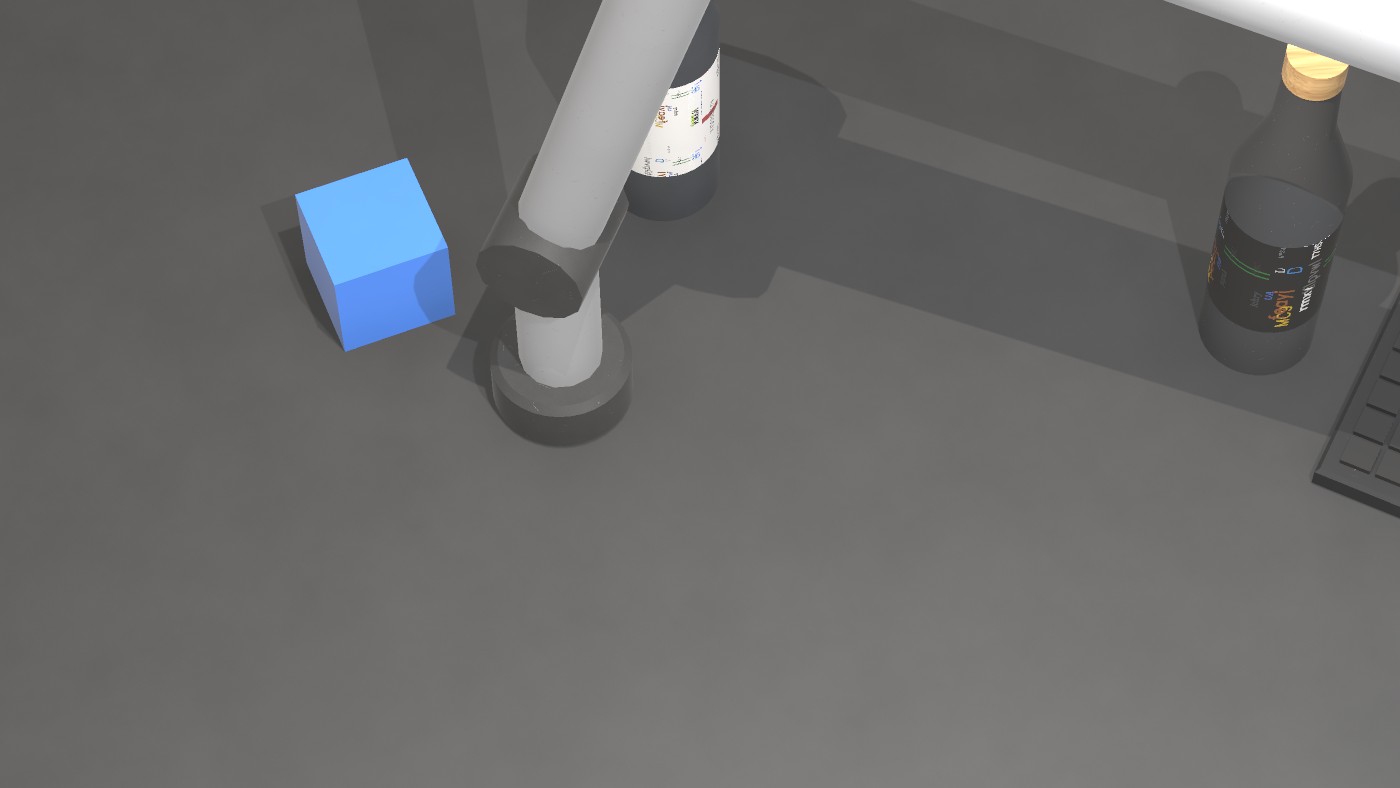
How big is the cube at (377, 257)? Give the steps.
True size: about 8.5 cm
Edge pixels: (350, 176), (403, 331)
Apparent size = sqrt((403 - 350)^2 + (331 - 176)^2) = 164 px
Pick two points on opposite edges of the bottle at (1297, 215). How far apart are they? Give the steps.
True size: about 5.9 cm
Edge pixels: (1223, 198), (1341, 226)
Apparent size = sqrt((1341 - 1223)^2 + (226 - 198)^2) = 121 px
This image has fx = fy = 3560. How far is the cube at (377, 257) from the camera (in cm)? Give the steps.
Distance from the camera = focal length * true size / apparent size = 3560 * 8.5 / 164 = 184.5 cm
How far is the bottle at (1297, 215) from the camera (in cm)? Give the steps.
Distance from the camera = focal length * true size / apparent size = 3560 * 5.9 / 121 = 173.6 cm
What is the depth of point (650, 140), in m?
1.838
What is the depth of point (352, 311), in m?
1.826
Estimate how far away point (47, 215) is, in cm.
190.1
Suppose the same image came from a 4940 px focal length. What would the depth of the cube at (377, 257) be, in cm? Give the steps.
Distance from the camera = focal length * true size / apparent size = 4940 * 8.5 / 164 = 256.0 cm
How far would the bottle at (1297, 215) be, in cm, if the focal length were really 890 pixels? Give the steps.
Distance from the camera = focal length * true size / apparent size = 890 * 5.9 / 121 = 43.4 cm
